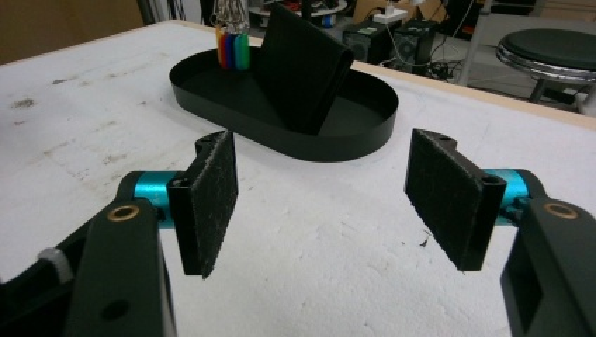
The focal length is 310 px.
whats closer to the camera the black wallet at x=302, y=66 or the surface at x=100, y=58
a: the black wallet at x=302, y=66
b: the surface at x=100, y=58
a
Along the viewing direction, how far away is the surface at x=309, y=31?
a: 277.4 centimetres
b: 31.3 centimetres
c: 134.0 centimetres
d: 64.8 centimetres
b
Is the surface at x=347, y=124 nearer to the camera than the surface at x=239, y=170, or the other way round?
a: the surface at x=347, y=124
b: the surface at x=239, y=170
b
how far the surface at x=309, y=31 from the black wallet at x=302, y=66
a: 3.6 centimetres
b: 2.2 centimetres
a
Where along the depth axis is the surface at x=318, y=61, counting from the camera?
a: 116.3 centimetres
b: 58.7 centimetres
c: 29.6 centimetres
c
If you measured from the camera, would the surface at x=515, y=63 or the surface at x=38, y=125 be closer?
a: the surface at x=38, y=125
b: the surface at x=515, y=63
a
